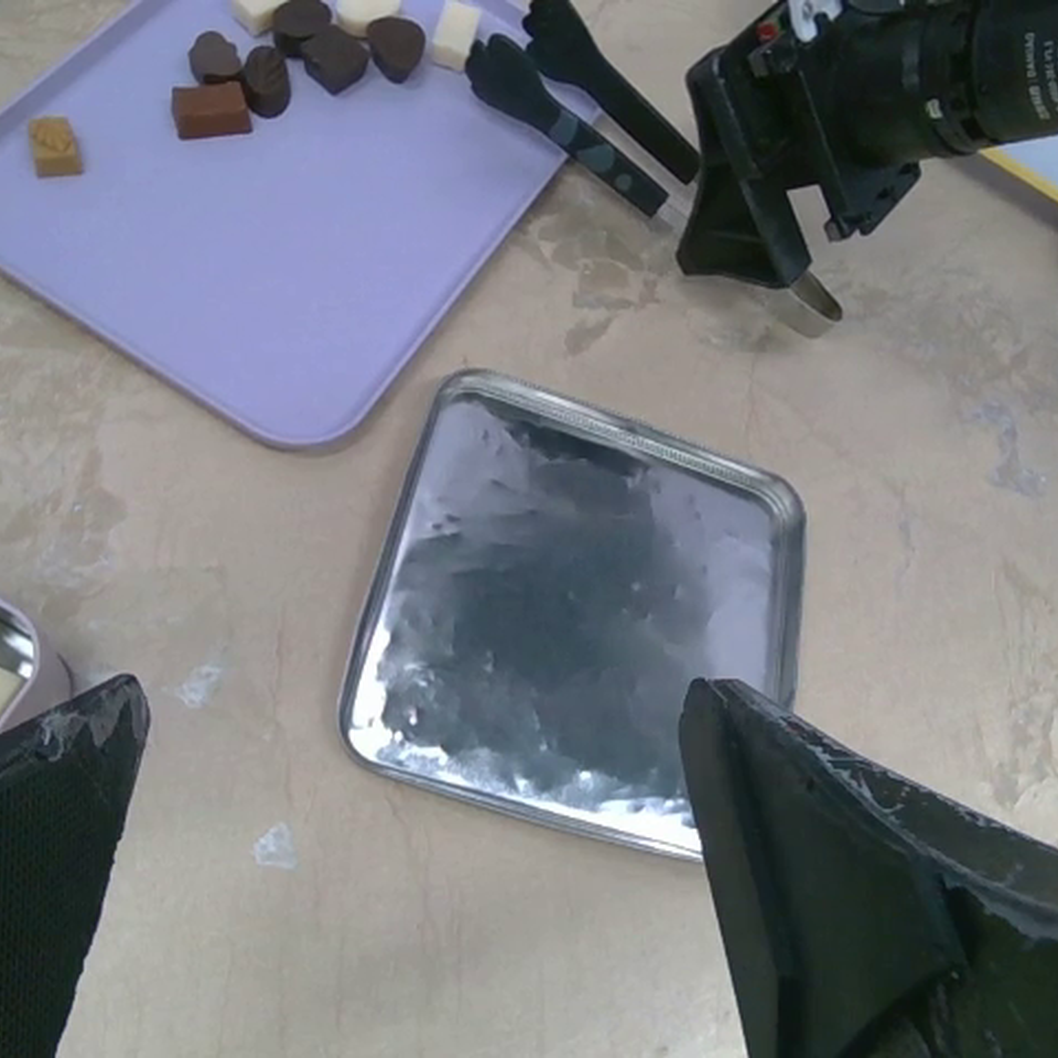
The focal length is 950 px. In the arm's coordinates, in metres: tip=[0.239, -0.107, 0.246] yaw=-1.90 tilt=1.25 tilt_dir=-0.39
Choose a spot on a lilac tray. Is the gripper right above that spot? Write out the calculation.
Lilac tray: pixel (265, 254)
Going straight down, the gripper lands at: (333, 848)
Offset right in the image ≈ -0.051 m
Offset up in the image ≈ 0.265 m
Image right, in the arm's axes = (cos(yaw), sin(yaw)) = (cos(-1.90), sin(-1.90)) = (-0.323, -0.946)
Image up, in the arm's axes = (-sin(yaw), cos(yaw)) = (0.946, -0.323)
Move = offset right × image right + offset up × image up = -0.051 × (-0.323, -0.946) + 0.265 × (0.946, -0.323) = (0.267, -0.037) m
Goal = tip + move = (0.239, -0.107) + (0.267, -0.037) = (0.506, -0.144) m
Length of the move = √(0.267² + (-0.037)²) = 0.270 m
Lined up (within 0.02 m)? 0.270 ≥ 0.02, so no
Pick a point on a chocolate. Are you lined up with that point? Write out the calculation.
Chocolate: pixel (402, 60)
Going straight down, the gripper lands at: (333, 848)
Offset right in the image ≈ 0.007 m
Offset up in the image ≈ 0.389 m
Image right, in the arm's axes = (cos(yaw), sin(yaw)) = (cos(-1.90), sin(-1.90)) = (-0.323, -0.946)
Image up, in the arm's axes = (-sin(yaw), cos(yaw)) = (0.946, -0.323)
Move = offset right × image right + offset up × image up = 0.007 × (-0.323, -0.946) + 0.389 × (0.946, -0.323) = (0.366, -0.132) m
Goal = tip + move = (0.239, -0.107) + (0.366, -0.132) = (0.605, -0.239) m
Length of the move = √(0.366² + (-0.132)²) = 0.389 m
Lined up (within 0.02 m)? 0.389 ≥ 0.02, so no
